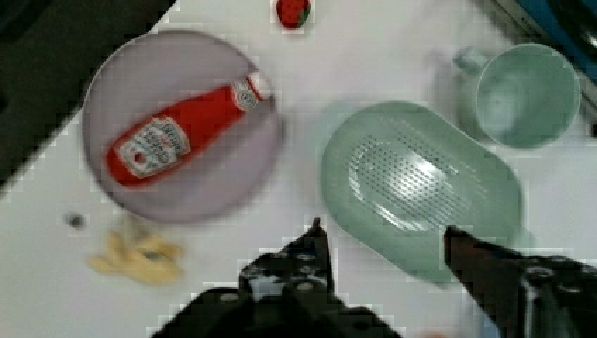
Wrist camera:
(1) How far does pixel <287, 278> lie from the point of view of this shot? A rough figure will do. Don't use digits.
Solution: eleven centimetres
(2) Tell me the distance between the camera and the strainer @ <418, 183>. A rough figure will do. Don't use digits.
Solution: fifty-five centimetres
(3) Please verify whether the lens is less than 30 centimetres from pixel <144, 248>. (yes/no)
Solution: no
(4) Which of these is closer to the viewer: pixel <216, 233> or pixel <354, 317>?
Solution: pixel <354, 317>
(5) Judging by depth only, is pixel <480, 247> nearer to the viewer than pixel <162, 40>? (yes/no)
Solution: yes
